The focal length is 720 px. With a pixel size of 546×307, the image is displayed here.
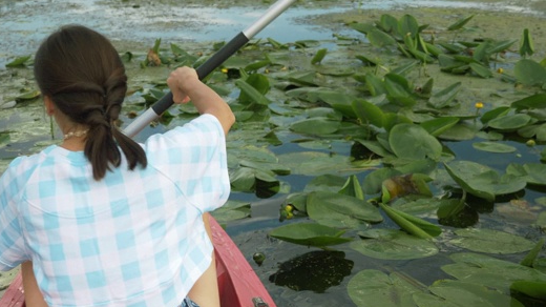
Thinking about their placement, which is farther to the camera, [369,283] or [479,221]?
[479,221]

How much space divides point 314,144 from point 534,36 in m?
2.57

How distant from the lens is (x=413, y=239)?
1938 mm

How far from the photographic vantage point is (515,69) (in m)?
3.39

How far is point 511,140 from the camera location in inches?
110

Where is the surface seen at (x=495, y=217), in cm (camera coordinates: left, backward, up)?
(-66, -215, -19)

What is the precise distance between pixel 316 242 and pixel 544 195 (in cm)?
87

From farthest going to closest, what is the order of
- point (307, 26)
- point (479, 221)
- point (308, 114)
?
point (307, 26), point (308, 114), point (479, 221)

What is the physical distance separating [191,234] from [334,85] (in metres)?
2.46

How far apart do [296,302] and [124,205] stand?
2.70 feet

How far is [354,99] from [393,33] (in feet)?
6.01

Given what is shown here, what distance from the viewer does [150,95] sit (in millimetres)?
3257

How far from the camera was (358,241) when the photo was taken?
1949 millimetres

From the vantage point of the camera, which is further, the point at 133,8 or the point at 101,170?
the point at 133,8

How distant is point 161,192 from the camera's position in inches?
42.4

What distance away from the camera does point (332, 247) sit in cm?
199

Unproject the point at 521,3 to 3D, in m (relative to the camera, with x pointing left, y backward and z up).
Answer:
(-2.06, -6.00, 1.24)

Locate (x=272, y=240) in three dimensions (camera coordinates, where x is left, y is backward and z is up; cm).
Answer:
(0, -207, -25)

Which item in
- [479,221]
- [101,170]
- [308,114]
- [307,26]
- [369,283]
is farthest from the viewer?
[307,26]

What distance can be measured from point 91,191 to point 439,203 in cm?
132

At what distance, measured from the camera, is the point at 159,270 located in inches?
42.5

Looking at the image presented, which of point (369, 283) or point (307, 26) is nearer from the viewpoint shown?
point (369, 283)

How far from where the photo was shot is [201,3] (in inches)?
249
